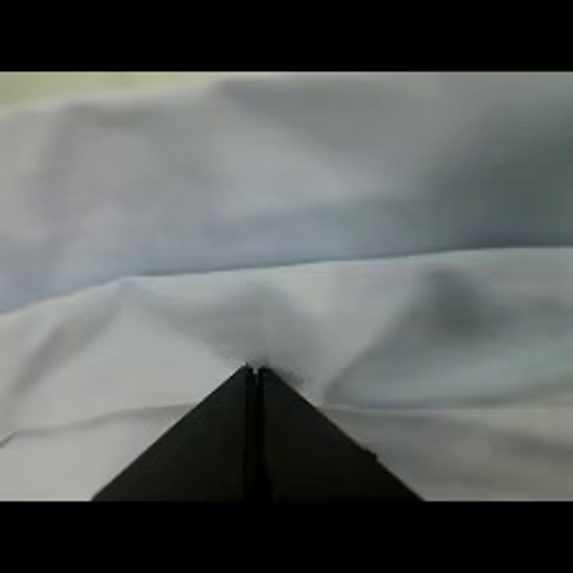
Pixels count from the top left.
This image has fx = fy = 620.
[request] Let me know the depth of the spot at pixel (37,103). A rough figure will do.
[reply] 184 mm.
